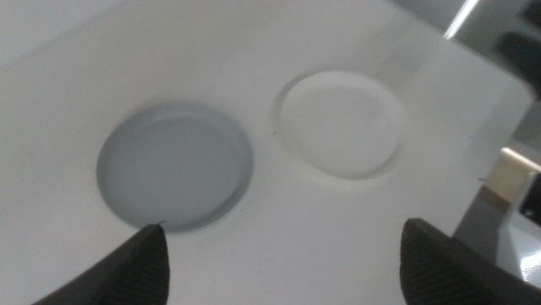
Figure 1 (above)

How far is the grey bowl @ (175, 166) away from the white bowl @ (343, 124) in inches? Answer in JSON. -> {"answer_in": 9.7}
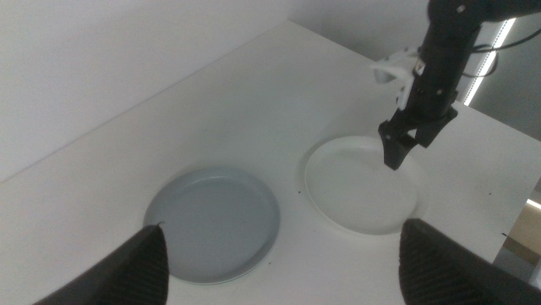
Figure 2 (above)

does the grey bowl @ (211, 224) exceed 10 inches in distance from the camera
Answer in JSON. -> {"answer": true}
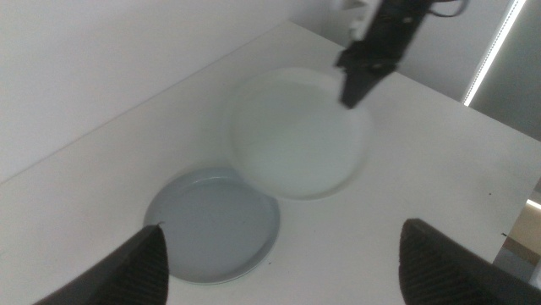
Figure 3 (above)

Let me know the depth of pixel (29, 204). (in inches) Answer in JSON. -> {"answer_in": 22.8}
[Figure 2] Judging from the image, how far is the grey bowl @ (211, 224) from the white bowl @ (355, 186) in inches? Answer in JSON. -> {"answer_in": 9.0}
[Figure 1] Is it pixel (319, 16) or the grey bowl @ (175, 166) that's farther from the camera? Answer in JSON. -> {"answer": "pixel (319, 16)"}
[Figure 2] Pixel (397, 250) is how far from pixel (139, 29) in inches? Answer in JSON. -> {"answer_in": 21.0}
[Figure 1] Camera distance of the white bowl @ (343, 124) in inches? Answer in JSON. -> {"answer_in": 22.1}
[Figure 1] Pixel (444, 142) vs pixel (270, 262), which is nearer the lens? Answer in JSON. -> {"answer": "pixel (270, 262)"}
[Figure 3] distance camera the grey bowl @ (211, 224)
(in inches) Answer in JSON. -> {"answer_in": 21.9}
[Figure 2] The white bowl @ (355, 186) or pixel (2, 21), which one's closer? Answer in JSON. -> {"answer": "pixel (2, 21)"}
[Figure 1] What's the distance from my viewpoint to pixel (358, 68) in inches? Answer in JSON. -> {"answer_in": 24.7}
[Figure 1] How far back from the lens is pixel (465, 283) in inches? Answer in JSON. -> {"answer_in": 3.3}
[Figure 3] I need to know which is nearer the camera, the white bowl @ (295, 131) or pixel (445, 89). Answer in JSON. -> {"answer": "white bowl @ (295, 131)"}
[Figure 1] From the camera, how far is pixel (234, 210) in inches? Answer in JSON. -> {"answer_in": 18.6}
